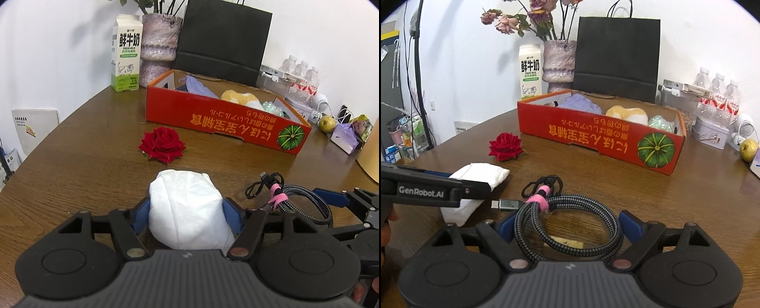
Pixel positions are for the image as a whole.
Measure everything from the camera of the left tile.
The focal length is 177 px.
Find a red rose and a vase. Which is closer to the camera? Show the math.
Red rose: at (163, 144), depth ≈ 22.7 cm
Vase: at (159, 45), depth ≈ 41.8 cm
Comparison: 22.7 < 41.8
Answer: red rose
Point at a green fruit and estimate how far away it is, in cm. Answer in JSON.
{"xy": [327, 123], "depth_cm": 49.0}
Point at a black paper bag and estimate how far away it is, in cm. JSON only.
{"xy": [222, 40], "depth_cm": 42.4}
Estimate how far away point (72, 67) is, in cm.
54.5
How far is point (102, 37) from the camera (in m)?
0.487
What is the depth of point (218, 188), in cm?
21.8
